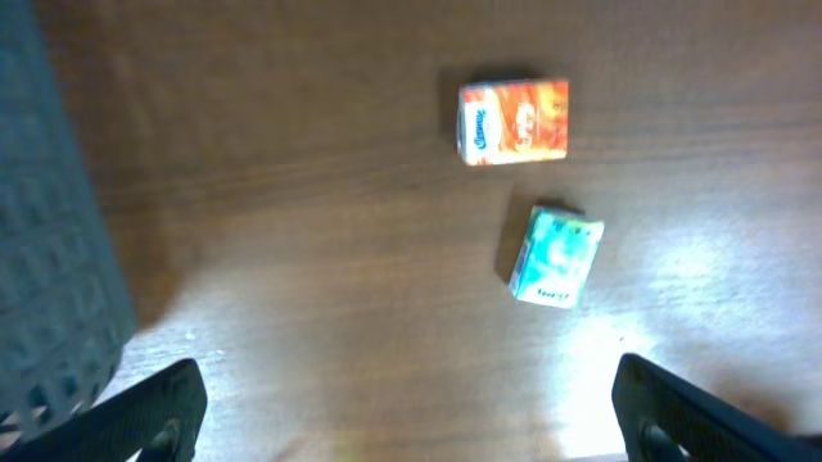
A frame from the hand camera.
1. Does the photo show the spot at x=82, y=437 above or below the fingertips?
Below
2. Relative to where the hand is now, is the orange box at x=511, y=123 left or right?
Right
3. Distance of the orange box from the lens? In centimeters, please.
Around 29.6 centimeters
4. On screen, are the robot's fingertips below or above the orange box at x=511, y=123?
Below
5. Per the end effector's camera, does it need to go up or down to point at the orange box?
Up
